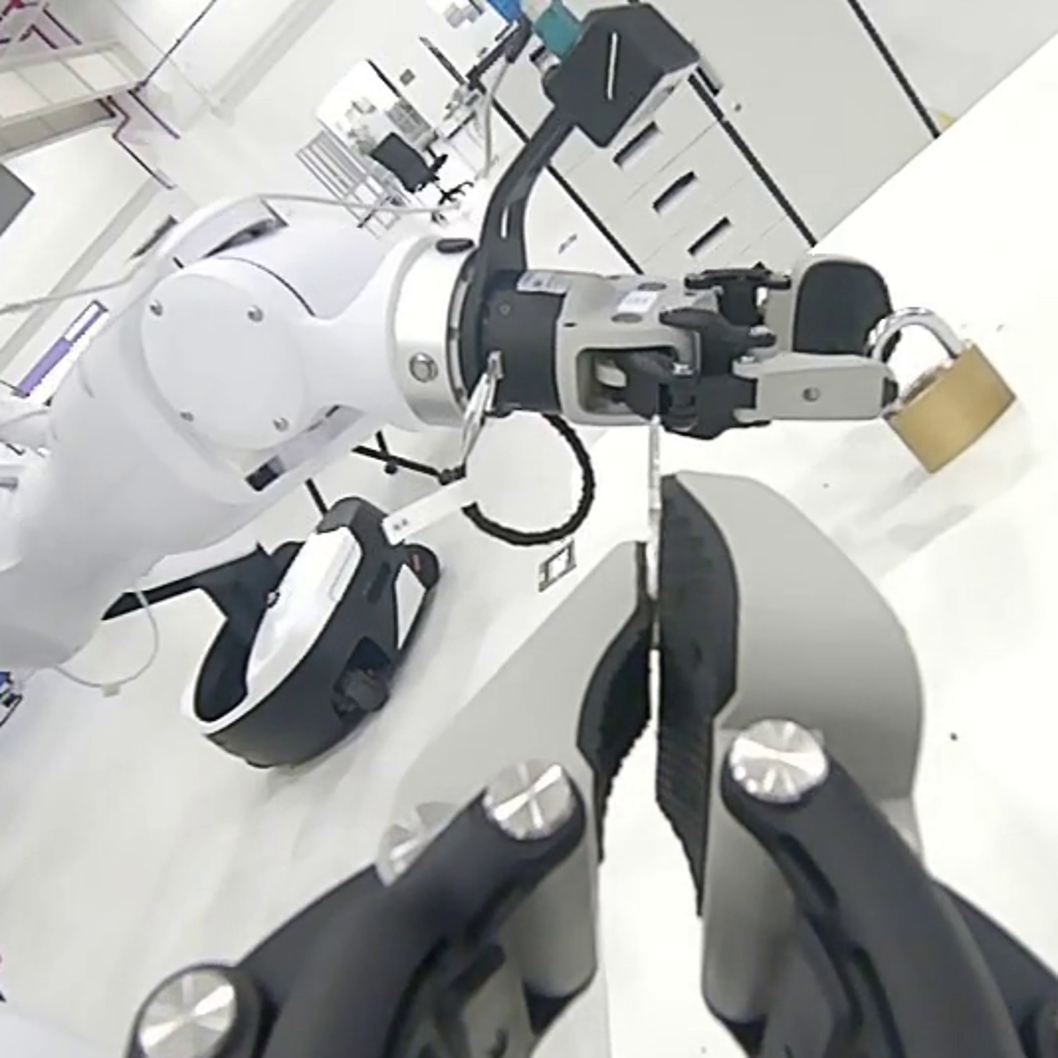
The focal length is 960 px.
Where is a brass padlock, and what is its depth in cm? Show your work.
Location: (957, 401)
Edges: (885, 416), (972, 347)
Apparent span = √((972 − 885)² + (416 − 347)²) = 111 px
True span ≈ 3.9 cm
Distance = focal length × true span / apparent span = 960 × 3.9 / 111 = 33.7 cm
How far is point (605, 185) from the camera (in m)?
1.644
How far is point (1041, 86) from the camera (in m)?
0.516
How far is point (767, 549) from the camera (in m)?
0.110
